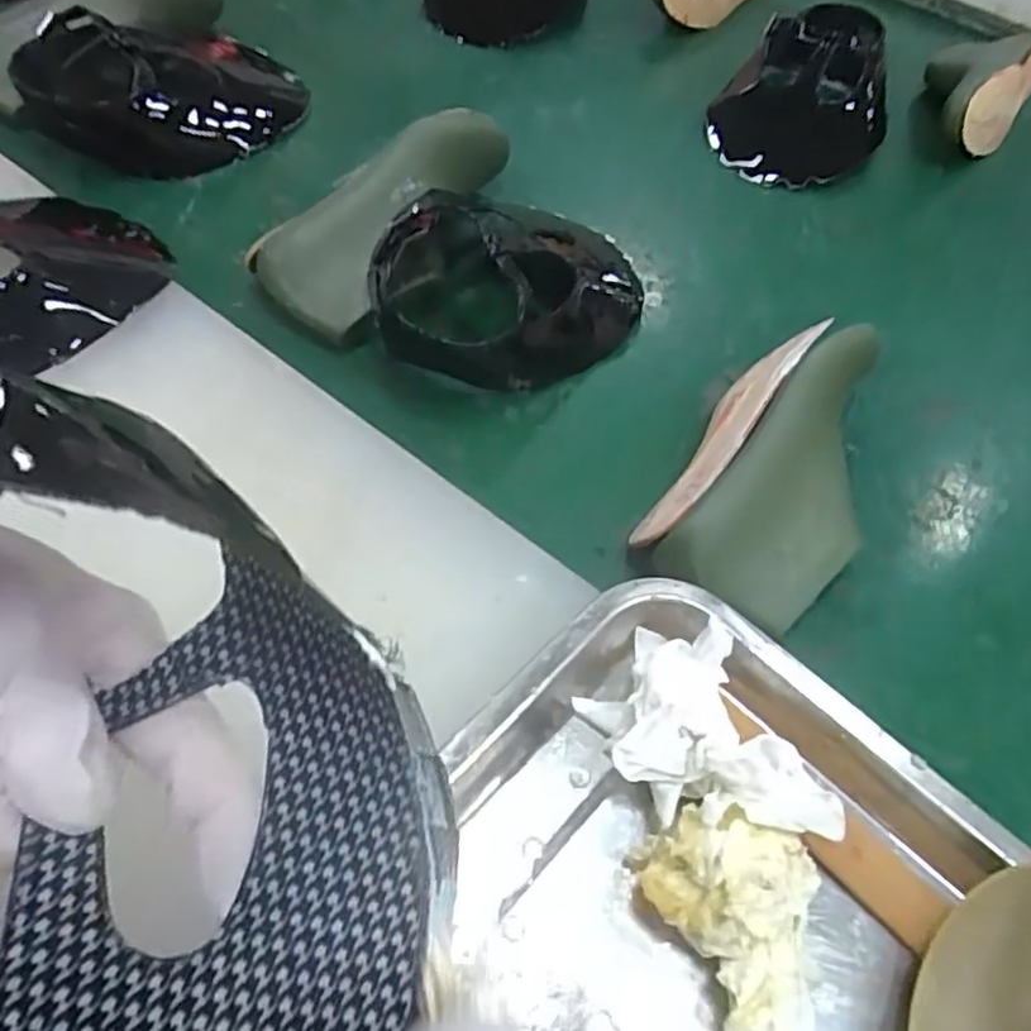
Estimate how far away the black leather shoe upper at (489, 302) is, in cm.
51.2
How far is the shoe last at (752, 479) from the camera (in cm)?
43.2
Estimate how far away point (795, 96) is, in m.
0.617
